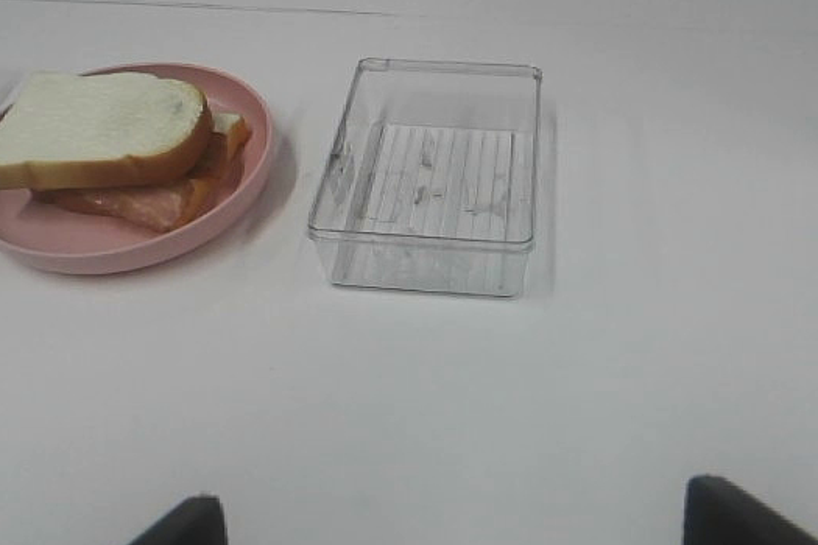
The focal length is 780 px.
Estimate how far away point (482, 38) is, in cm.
67.3
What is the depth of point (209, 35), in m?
0.679
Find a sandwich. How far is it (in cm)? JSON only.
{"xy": [130, 147], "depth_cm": 48.6}
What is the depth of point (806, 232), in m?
0.513
